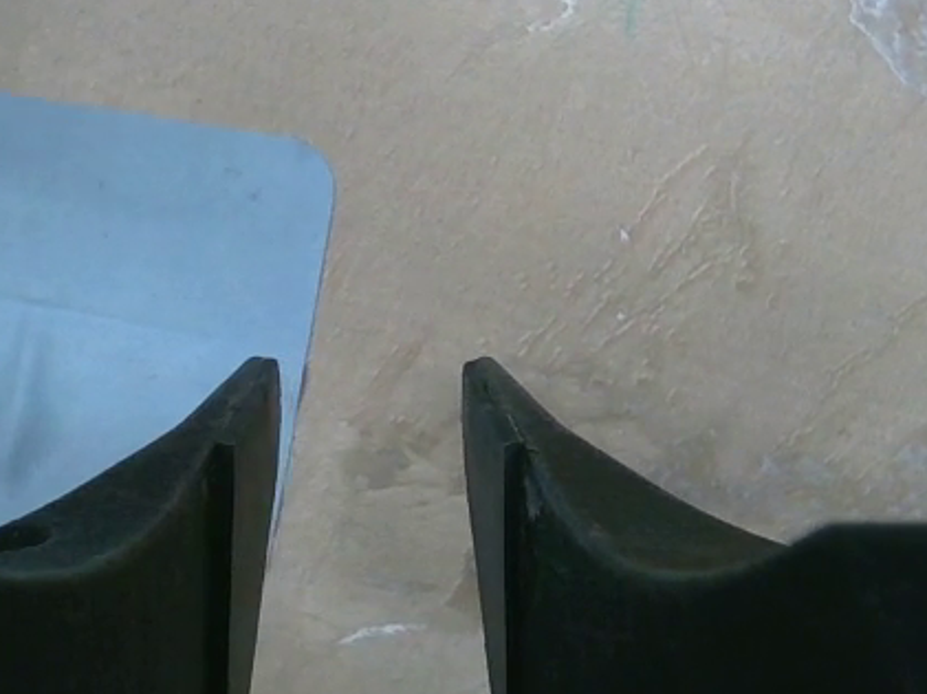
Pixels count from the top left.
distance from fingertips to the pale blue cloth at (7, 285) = 109 mm
